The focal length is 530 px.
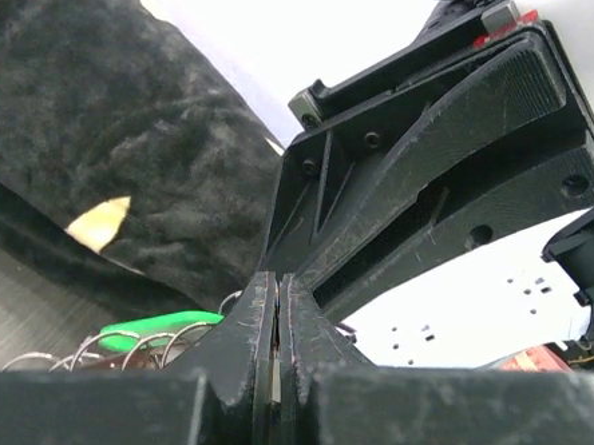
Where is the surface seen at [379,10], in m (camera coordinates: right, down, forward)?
(0.101, -0.262, 0.649)

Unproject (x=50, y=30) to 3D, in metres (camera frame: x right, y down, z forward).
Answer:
(-0.190, -0.148, 0.396)

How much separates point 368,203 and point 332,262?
21mm

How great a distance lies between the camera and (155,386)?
0.111 feet

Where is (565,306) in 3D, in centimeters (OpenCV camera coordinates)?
(21.4, 6.7, 42.3)

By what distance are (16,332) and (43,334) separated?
0.074 feet

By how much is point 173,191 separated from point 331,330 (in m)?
0.348

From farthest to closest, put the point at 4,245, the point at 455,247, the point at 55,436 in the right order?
the point at 4,245
the point at 455,247
the point at 55,436

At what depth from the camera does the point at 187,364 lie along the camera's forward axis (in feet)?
0.272

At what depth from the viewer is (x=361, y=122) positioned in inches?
7.32

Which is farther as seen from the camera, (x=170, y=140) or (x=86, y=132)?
(x=170, y=140)

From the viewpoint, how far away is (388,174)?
16.0 centimetres

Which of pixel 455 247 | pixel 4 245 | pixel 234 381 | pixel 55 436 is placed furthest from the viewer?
pixel 4 245

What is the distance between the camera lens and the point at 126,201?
0.416 meters

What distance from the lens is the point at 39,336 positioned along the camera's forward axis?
16.76 inches

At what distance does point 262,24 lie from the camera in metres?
0.670

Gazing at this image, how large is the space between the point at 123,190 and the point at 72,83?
9.1cm

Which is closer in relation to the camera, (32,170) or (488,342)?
(32,170)

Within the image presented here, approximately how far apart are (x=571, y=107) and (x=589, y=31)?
23 millimetres

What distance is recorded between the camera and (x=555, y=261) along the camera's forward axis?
44.9 centimetres

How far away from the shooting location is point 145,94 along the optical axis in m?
0.431

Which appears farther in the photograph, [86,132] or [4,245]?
[4,245]

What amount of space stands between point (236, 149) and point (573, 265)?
30.1cm
